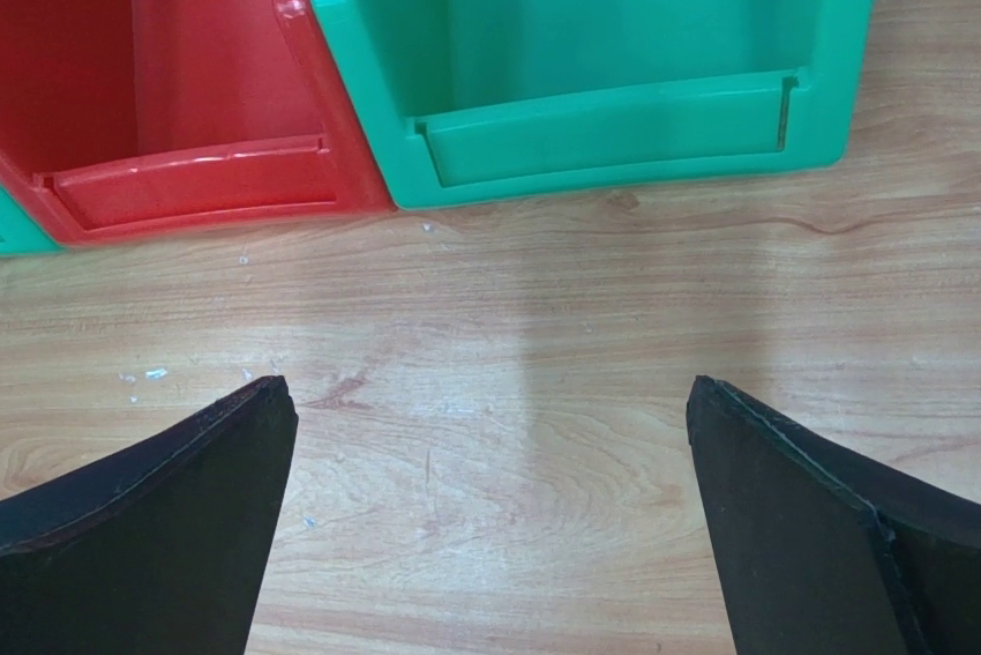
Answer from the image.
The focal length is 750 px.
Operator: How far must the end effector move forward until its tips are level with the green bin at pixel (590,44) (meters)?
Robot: I'd say 0.130 m.
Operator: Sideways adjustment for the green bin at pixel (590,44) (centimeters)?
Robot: 3.1 cm right to line up with the green bin at pixel (590,44).
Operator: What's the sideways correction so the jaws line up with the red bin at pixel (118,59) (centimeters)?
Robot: Probably 13.4 cm left.
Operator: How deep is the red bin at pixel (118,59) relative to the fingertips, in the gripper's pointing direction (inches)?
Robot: About 6.2 in, forward only.
